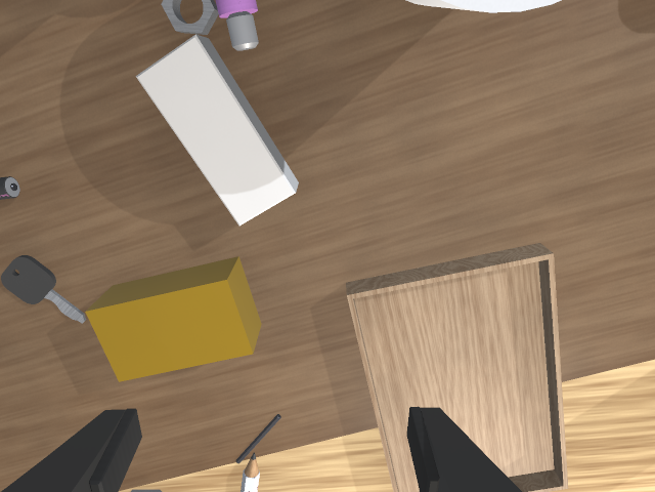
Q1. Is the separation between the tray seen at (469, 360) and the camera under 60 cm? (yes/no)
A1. Yes.

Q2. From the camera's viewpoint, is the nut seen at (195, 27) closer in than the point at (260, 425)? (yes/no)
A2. Yes.

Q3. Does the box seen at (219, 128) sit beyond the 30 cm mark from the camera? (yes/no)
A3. No.

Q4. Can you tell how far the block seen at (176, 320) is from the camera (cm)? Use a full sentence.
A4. The block seen at (176, 320) appears at a camera distance of 22.1 cm.

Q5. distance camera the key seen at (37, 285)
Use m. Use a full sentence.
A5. The key seen at (37, 285) appears at a camera distance of 0.244 m.

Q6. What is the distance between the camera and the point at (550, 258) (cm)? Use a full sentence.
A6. The camera sees the point at (550, 258) at a depth of 22.3 cm.

